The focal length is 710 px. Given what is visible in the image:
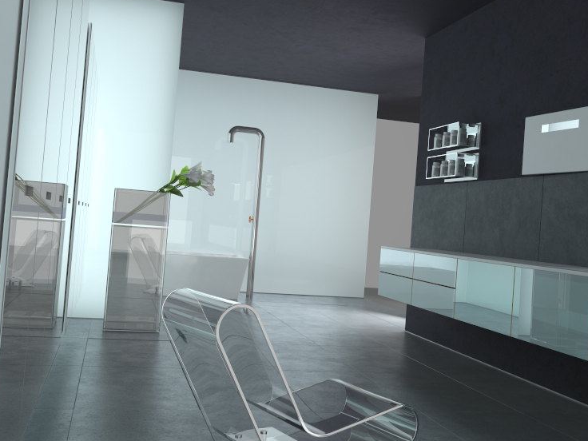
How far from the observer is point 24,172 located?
6.69 feet

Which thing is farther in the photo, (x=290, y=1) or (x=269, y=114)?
(x=269, y=114)

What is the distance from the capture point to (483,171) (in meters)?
7.43

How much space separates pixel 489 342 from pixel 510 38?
10.0ft

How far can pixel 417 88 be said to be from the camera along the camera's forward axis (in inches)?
484

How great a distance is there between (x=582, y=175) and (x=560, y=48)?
1243 millimetres

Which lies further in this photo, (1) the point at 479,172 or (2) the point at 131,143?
(2) the point at 131,143

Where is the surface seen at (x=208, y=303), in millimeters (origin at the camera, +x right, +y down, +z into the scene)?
(-404, 392, 3346)

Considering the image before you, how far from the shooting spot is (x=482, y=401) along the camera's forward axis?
18.0 ft

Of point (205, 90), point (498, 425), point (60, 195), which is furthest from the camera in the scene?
point (205, 90)

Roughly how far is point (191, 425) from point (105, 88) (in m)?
4.99

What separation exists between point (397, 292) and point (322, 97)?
607 cm

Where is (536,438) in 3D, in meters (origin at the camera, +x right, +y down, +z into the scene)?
(1.56, 1.40, 4.57)

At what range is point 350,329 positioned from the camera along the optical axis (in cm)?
886

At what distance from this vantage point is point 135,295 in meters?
7.49

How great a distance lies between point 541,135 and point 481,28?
197cm

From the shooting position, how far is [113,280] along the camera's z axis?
744 centimetres

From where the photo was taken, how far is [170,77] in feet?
27.3

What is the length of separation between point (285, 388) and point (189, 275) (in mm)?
7846

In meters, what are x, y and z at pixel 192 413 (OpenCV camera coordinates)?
(-0.65, 1.23, 4.56)

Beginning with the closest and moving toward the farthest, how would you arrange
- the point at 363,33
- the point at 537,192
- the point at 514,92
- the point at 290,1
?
the point at 537,192, the point at 514,92, the point at 290,1, the point at 363,33

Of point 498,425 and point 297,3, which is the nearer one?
point 498,425

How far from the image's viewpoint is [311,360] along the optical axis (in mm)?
6625
